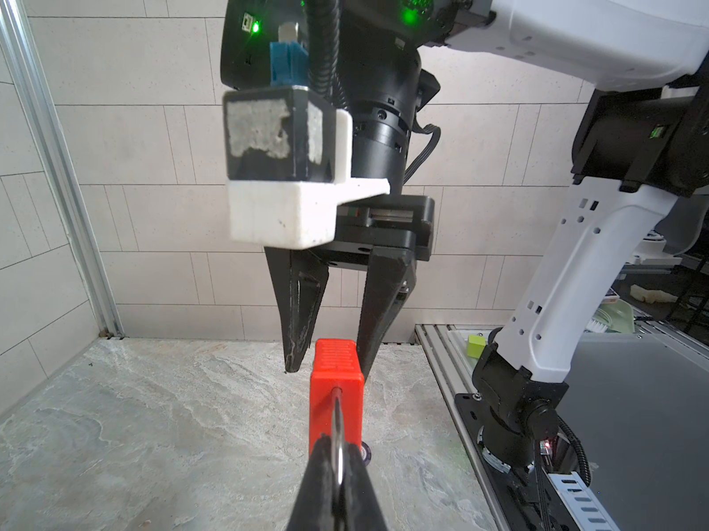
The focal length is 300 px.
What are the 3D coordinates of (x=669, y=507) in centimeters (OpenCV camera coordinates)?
(37.7, 27.1, 37.7)

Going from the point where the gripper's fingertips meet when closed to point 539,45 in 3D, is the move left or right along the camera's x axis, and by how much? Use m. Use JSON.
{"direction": "right", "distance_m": 0.129}

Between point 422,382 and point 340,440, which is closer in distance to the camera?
point 340,440

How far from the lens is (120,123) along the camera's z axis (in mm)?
535

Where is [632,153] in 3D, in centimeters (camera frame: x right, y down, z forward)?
(23.4, -8.8, 28.0)

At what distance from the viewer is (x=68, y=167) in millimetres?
540

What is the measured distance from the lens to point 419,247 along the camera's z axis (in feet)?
0.56

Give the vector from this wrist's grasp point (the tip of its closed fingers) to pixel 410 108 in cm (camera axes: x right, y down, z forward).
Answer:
(4.5, -15.1, 11.2)

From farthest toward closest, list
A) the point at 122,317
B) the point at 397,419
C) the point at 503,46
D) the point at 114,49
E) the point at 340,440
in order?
the point at 122,317 → the point at 114,49 → the point at 397,419 → the point at 503,46 → the point at 340,440

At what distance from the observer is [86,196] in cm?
56.9

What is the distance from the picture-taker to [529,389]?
0.34m

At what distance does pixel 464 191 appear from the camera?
62.7 centimetres

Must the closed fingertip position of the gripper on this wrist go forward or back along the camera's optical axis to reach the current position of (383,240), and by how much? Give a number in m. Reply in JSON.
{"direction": "forward", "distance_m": 0.071}

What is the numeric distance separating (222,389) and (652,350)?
868mm

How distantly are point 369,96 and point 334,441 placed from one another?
17.6 cm

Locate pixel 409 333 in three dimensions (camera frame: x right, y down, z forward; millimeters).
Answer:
(128, 156, 721)

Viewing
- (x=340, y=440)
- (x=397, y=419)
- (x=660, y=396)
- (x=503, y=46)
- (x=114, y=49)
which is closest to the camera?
(x=340, y=440)

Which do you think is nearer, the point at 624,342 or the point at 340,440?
the point at 340,440

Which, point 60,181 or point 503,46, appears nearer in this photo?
point 503,46

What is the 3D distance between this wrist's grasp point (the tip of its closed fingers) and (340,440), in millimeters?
11

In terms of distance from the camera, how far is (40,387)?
0.47 m

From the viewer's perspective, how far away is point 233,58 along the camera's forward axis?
162 mm

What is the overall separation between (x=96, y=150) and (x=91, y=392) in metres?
0.43

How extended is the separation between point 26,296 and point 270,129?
693 millimetres

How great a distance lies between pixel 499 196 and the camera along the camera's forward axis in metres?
0.64

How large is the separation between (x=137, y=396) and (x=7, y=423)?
182 millimetres

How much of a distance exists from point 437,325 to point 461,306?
0.07m
